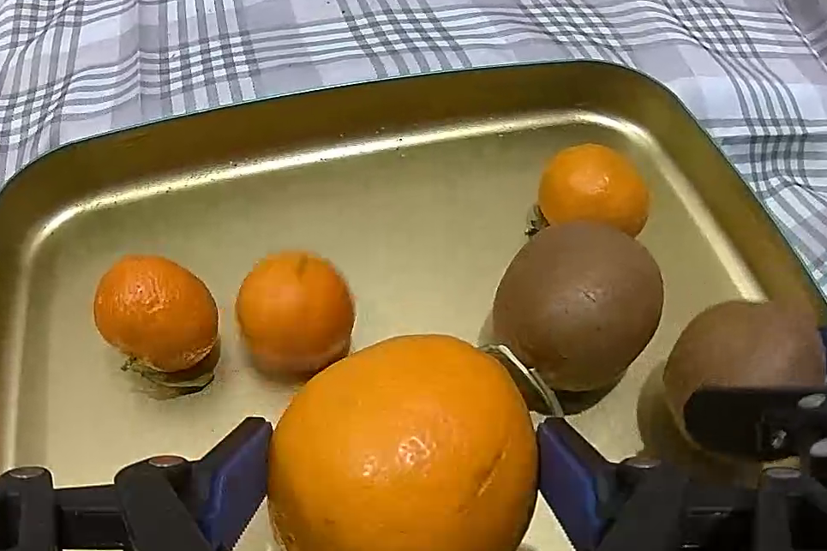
Give me the width of the kiwi at (582, 293), please. Measure in m. Roughly is fine. Digits only.
0.05
how far apart the kiwi at (582, 293) and the brown round fruit at (739, 344)
Measure in m. Roughly is fine. Digits only.
0.05
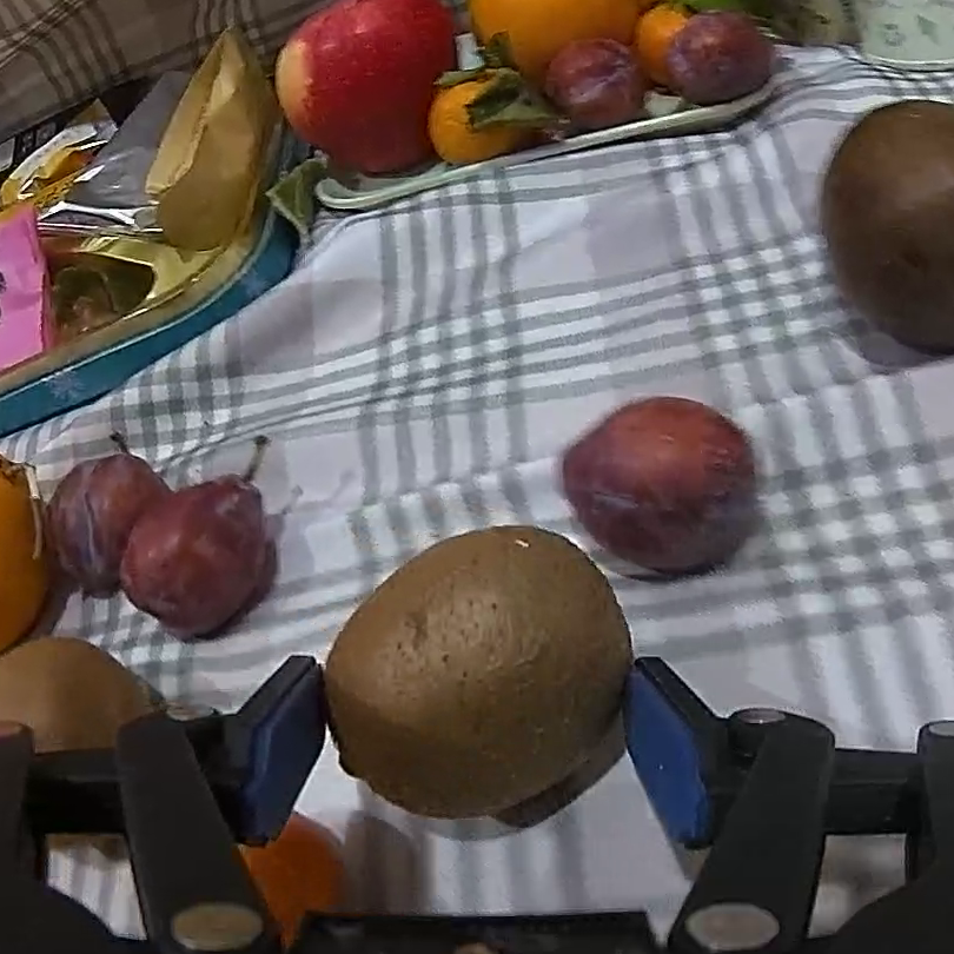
Give me the width of the brown kiwi at (481, 669), please. Measure in m. Roughly is fine. Digits only.
0.05
how far apart the brown kiwi at (481, 669) and the red apple at (356, 79)
Measure in m. Roughly is fine. Digits only.
0.26
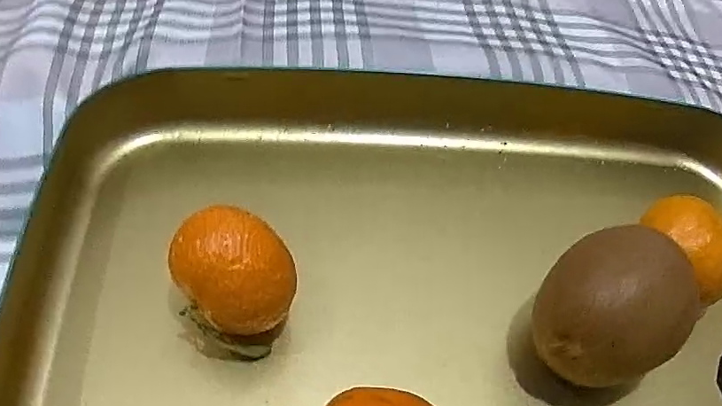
Give me the width of the small dimpled orange mandarin at (228, 261), please. Measure in m. Roughly is fine. Digits only.
0.04
how far apart the gold tray at (424, 205) and the kiwi at (617, 308)
Measure in m. Roughly is fine. Digits only.
0.10
